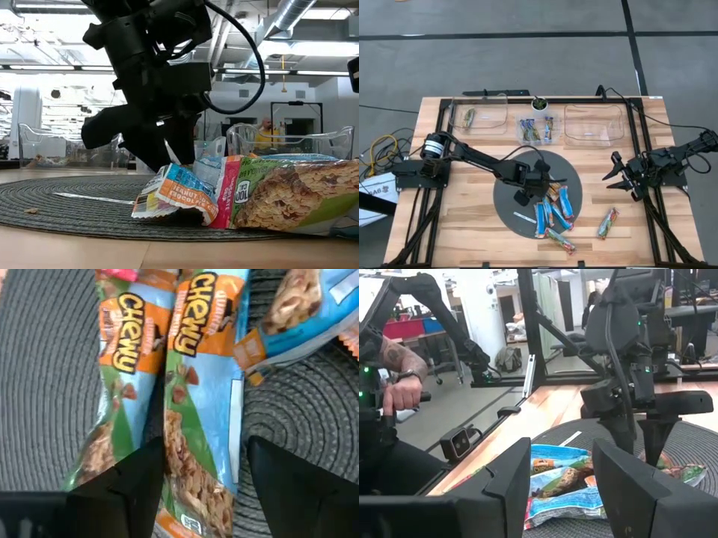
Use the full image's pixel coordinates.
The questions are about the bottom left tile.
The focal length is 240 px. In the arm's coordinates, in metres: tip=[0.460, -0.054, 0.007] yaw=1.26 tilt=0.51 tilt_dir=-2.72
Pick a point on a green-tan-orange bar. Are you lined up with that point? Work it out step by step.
Green-tan-orange bar: pixel (199, 419)
Where the gripper would land: (209, 448)
Gap right in the picture ≈ 0.000 m
Gap up in the picture ≈ 0.014 m
Picture right, in the arm's axes = (cos(yaw), sin(yaw)) = (cos(1.26), sin(1.26)) = (0.306, 0.952)
Picture up, in the arm's axes = (-sin(yaw), cos(yaw)) = (-0.952, 0.306)
Move = gap right × picture right + gap up × picture up = 0.000 × (0.306, 0.952) + 0.014 × (-0.952, 0.306) = (-0.013, 0.004) m
New position = tip + move = (0.460, -0.054) + (-0.013, 0.004) = (0.447, -0.050) m
Distance to move = √((-0.013)² + 0.004²) = 0.014 m
Lined up (within 0.02 m)? 0.014 < 0.02, so yes
